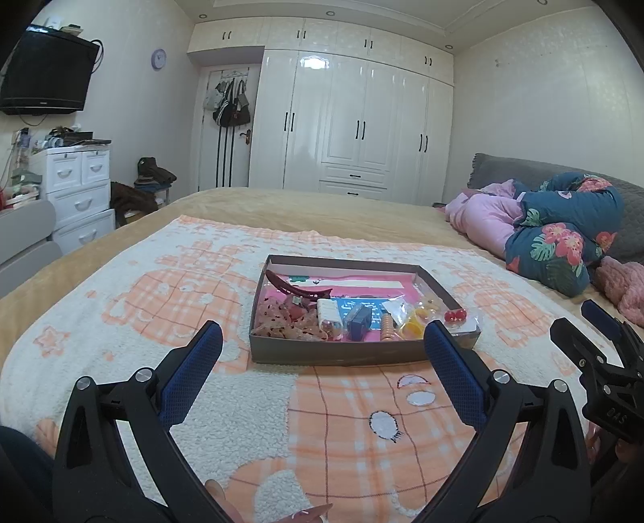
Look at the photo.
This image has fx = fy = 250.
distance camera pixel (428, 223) Estimated at 119 cm.
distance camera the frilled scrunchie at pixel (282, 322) Estimated at 27 cm.
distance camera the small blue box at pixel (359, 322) Estimated at 29 cm.
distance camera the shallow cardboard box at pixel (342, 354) Estimated at 25 cm.
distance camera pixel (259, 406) Estimated at 19 cm.
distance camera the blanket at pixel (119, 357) Estimated at 19 cm.
